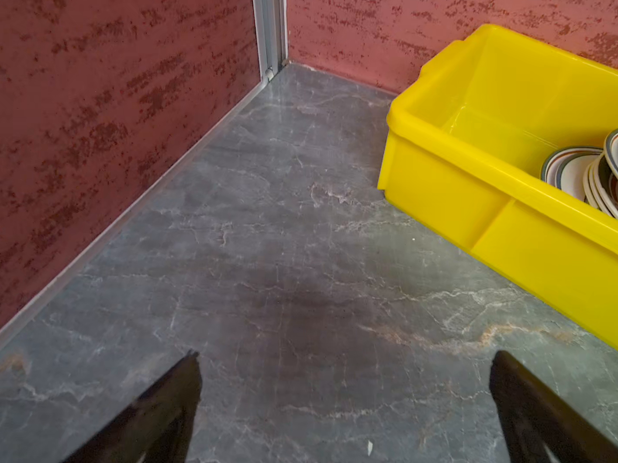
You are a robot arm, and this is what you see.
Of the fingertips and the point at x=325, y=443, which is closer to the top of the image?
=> the fingertips
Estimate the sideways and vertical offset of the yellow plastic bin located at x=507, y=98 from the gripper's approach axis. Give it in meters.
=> 0.210 m to the right, 0.029 m up
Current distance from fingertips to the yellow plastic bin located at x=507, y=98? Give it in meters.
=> 0.388 m
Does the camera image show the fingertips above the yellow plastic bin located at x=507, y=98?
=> no
